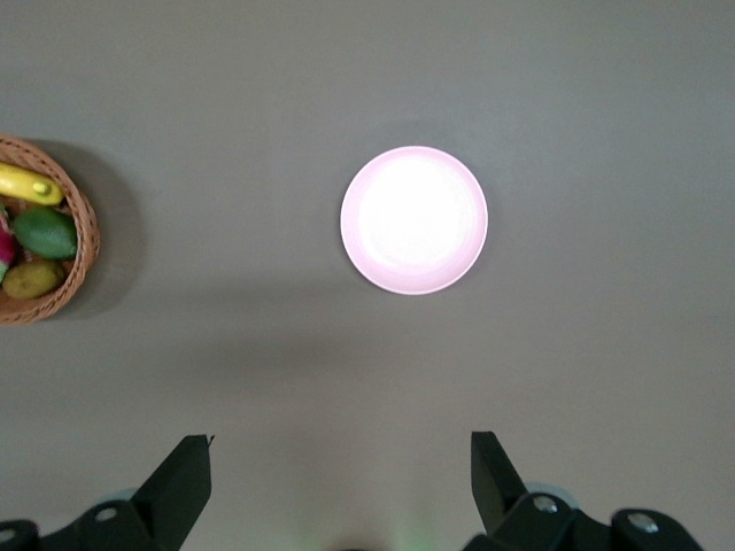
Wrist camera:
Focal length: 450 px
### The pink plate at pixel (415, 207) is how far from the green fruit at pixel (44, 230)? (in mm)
About 473 mm apart.

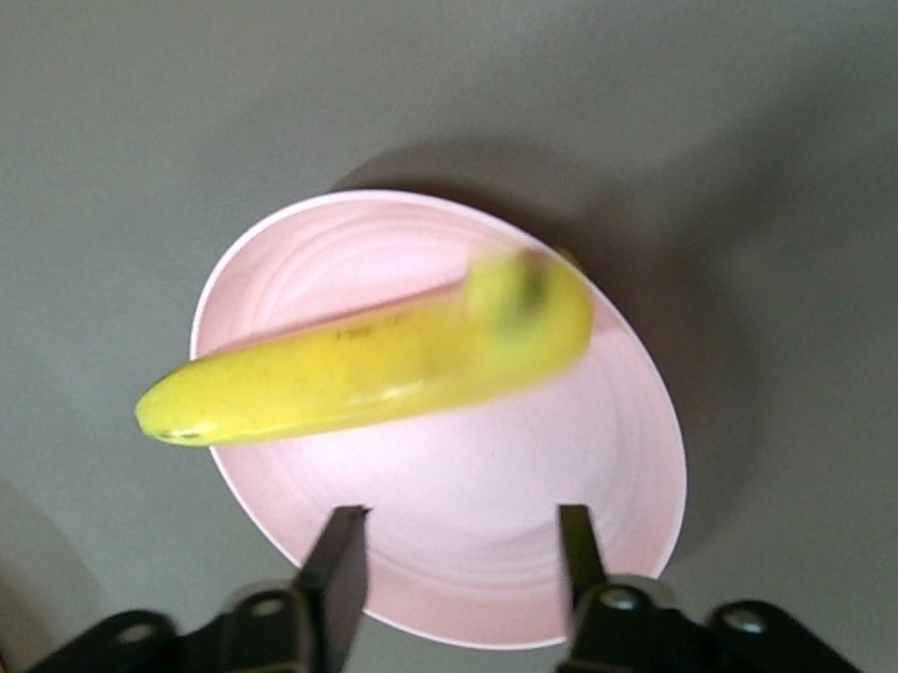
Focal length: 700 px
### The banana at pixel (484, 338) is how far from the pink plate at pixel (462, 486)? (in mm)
About 105 mm apart.

